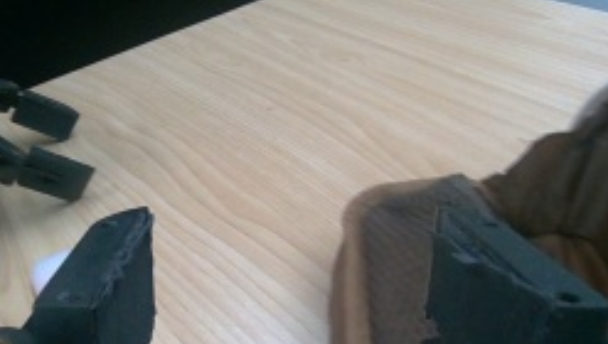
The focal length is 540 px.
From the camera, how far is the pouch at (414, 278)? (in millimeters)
191 mm
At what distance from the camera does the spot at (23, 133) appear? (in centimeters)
37.5 cm
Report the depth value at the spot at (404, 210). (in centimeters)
21.6 cm
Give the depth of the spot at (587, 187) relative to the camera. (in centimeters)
23.5 cm
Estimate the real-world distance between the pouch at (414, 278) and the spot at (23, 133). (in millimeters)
313 mm
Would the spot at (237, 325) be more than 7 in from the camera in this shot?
yep
